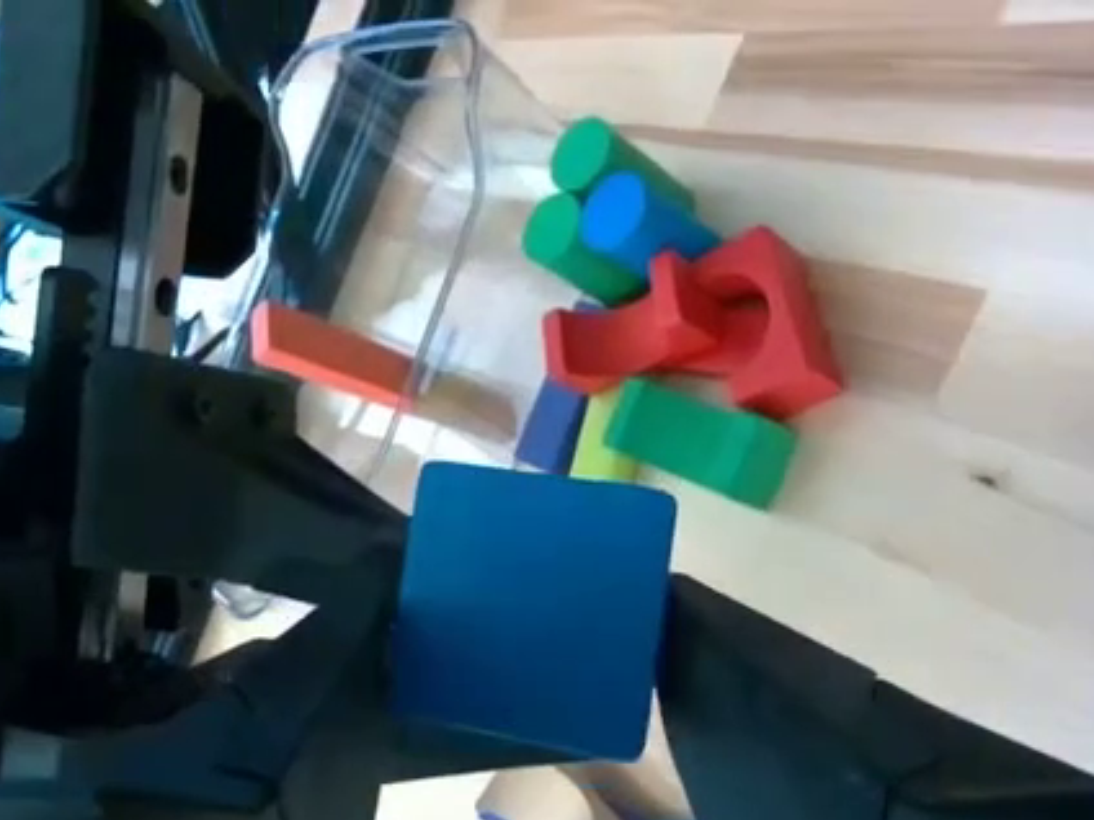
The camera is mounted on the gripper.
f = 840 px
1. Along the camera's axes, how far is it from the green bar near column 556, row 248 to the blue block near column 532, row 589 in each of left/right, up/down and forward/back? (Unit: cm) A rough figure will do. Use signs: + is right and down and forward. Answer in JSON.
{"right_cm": -3, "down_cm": 10, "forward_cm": -23}
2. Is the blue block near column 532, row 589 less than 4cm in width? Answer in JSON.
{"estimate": true}
